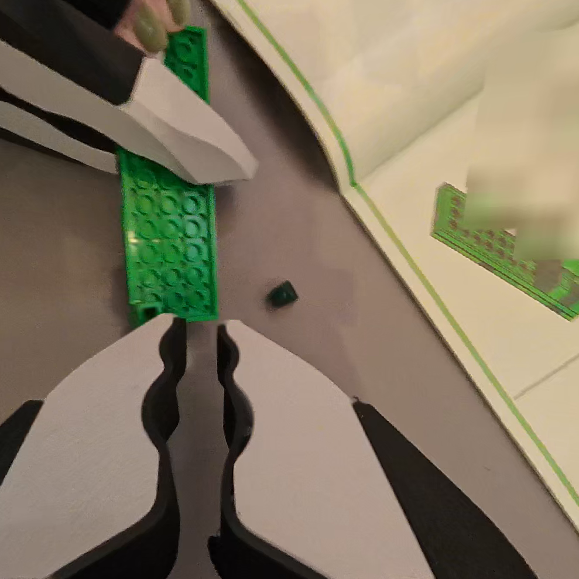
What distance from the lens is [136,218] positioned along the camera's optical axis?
0.154 metres

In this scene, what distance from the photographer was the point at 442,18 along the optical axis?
0.186m

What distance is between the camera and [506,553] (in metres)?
0.069

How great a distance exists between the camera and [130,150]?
0.149 metres

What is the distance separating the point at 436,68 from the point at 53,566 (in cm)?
18.9

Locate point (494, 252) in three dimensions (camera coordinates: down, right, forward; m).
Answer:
(-0.011, 0.072, 0.198)

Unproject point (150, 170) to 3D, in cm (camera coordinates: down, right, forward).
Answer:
(-3.8, -4.8, 15.7)

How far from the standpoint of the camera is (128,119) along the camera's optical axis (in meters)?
0.130

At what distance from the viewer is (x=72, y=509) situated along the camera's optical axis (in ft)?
0.207

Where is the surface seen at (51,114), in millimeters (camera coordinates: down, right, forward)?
(-55, -76, 147)

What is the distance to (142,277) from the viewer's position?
0.501 feet

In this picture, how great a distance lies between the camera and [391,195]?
0.195 m

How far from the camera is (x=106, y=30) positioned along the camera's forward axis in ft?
0.398
